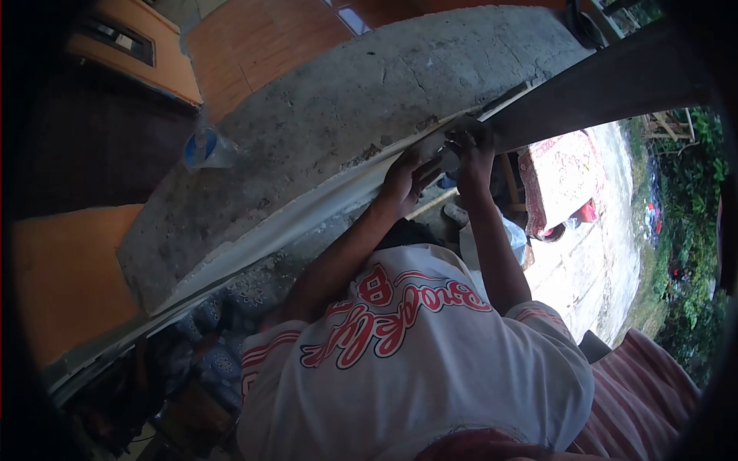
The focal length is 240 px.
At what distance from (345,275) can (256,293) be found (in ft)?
4.743

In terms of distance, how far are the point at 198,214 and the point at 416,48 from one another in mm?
504

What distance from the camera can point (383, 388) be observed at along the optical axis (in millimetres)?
175

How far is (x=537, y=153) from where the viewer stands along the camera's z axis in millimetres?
975

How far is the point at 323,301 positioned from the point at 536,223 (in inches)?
47.44

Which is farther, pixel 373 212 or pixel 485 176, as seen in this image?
pixel 373 212

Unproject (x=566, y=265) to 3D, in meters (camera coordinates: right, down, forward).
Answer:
(1.720, 0.285, 1.606)

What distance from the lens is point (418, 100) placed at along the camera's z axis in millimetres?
336

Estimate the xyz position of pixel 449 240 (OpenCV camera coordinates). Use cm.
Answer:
(47.6, 4.0, 146.9)

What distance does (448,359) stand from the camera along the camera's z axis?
188 millimetres

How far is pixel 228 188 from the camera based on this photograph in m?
0.349

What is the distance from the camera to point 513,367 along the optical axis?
0.175 metres

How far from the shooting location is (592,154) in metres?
1.065

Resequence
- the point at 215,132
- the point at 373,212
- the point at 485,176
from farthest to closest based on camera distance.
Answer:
the point at 373,212 > the point at 485,176 > the point at 215,132

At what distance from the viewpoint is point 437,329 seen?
0.747ft

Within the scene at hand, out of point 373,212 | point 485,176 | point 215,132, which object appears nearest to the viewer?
point 215,132

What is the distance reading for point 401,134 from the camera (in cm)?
34.6

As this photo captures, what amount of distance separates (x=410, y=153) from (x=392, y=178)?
69 mm

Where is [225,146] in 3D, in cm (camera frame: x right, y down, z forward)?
(-25.4, -14.9, 32.2)

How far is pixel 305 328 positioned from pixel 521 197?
1405 millimetres

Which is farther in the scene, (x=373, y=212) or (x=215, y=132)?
(x=373, y=212)

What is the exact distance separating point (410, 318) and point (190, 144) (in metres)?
0.406
